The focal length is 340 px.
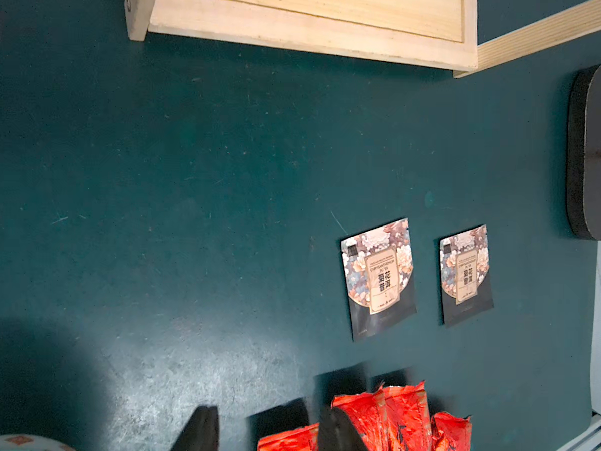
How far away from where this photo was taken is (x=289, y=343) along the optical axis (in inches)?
10.24

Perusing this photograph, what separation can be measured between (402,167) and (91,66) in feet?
0.821

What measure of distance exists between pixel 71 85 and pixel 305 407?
26.6cm

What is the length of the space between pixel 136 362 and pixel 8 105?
0.152 metres

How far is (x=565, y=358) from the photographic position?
1.635ft

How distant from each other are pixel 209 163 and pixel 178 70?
5.6 centimetres

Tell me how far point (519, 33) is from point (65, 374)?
0.393m

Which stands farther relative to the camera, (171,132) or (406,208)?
(406,208)

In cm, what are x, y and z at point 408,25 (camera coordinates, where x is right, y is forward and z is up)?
(8.4, 28.1, 14.8)

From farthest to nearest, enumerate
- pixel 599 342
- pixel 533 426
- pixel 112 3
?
pixel 599 342 → pixel 533 426 → pixel 112 3

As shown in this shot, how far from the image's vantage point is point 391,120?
307mm

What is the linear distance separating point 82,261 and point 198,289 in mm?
71

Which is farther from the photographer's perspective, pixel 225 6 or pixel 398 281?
pixel 398 281

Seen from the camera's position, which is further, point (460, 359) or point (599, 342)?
point (599, 342)

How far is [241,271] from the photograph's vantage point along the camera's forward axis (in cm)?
23.7

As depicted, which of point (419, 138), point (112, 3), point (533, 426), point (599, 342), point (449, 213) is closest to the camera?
point (112, 3)

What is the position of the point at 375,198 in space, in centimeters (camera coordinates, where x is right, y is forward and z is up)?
(6.4, 30.2, 2.2)

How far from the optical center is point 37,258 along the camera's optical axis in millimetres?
172

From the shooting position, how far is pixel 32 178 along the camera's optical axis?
0.170 m

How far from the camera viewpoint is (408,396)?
1.035ft

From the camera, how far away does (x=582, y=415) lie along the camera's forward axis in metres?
0.539

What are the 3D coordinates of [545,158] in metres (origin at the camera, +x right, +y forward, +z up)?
(0.296, 0.443, 0.076)

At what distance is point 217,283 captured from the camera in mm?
227
